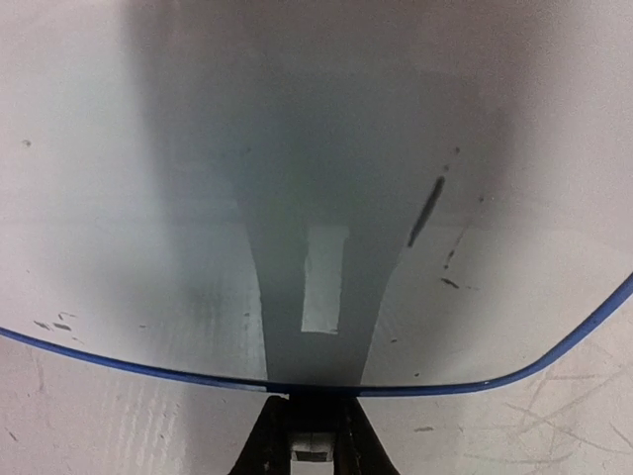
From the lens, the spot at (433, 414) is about 11 cm away.
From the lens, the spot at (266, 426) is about 8 cm away.
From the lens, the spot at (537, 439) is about 10 cm away.
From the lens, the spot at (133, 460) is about 10 cm away.
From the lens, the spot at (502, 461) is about 10 cm away.
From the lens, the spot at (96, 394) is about 11 cm away.
